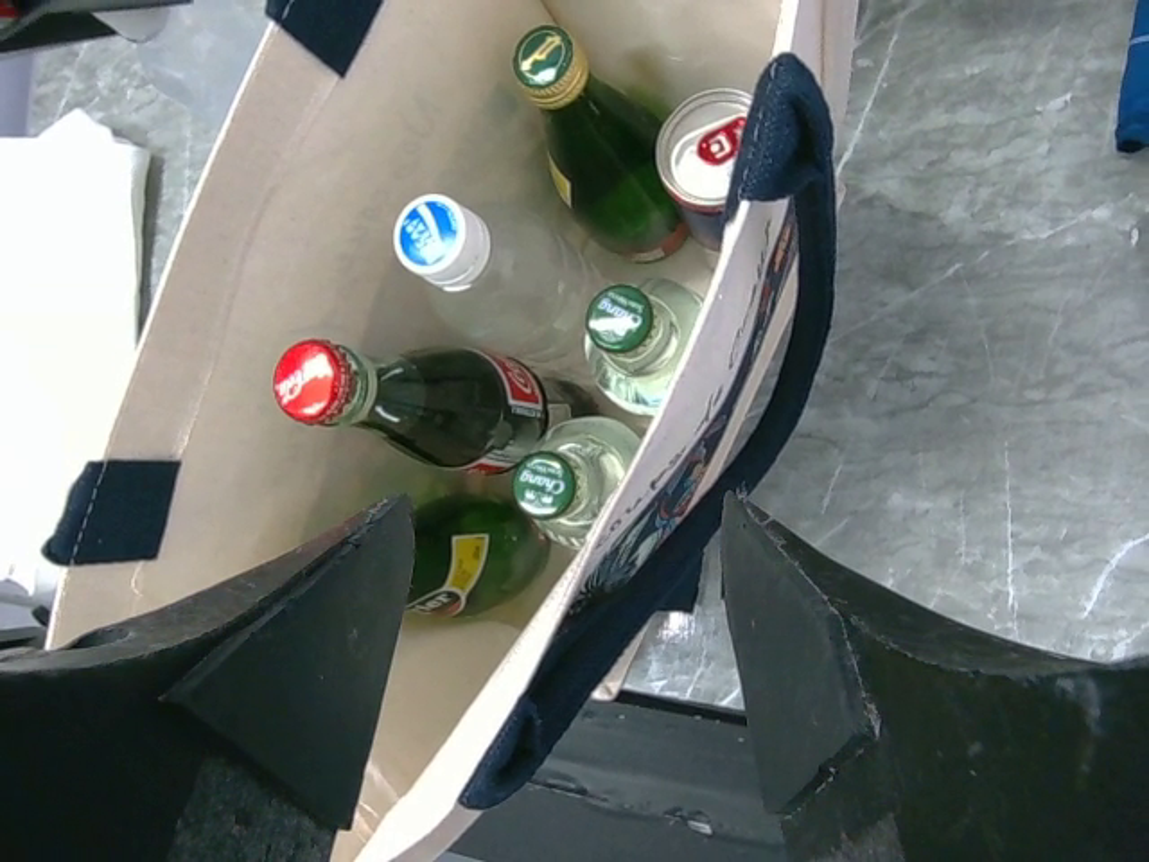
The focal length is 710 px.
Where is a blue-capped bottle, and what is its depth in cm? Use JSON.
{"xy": [512, 286], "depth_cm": 29.1}
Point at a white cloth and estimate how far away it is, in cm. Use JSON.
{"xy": [74, 180], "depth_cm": 56.6}
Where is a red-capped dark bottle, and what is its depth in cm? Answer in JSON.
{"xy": [460, 408], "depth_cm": 29.1}
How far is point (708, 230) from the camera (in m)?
0.341
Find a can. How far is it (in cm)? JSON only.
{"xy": [701, 135], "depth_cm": 30.6}
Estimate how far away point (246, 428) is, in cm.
27.4
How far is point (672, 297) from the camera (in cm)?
29.8
